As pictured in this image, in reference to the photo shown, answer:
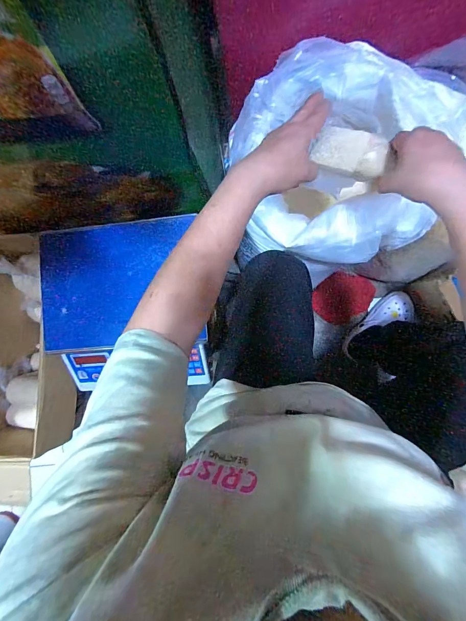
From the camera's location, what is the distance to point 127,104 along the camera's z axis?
0.457m

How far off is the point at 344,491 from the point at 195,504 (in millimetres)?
111

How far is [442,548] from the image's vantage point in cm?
18.2

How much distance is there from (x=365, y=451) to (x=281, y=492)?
0.076 meters

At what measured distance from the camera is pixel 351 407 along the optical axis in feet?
1.382

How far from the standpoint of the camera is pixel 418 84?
16.91 inches

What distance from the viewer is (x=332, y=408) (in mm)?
399

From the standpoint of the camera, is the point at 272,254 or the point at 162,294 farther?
the point at 272,254

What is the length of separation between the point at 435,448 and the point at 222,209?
0.691m

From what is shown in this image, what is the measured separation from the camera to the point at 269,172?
310 mm

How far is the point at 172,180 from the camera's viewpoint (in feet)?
1.889

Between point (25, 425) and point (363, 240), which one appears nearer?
point (363, 240)

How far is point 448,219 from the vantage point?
0.976 ft

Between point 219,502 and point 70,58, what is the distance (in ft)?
1.683

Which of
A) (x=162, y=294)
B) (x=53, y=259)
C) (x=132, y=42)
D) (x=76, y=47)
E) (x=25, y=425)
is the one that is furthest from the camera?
(x=25, y=425)

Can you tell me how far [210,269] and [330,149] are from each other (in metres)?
0.234

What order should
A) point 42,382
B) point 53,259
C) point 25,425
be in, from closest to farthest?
point 53,259
point 42,382
point 25,425

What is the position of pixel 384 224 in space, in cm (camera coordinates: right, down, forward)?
(24.6, -14.0, 48.4)

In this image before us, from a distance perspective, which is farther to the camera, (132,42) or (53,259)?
(53,259)

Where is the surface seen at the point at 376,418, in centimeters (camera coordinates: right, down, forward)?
(20.6, 15.5, 42.7)

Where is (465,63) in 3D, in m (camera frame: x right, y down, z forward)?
(0.408, -0.435, 0.524)

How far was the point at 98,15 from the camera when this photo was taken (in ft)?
1.259

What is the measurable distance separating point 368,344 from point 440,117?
52.7 cm
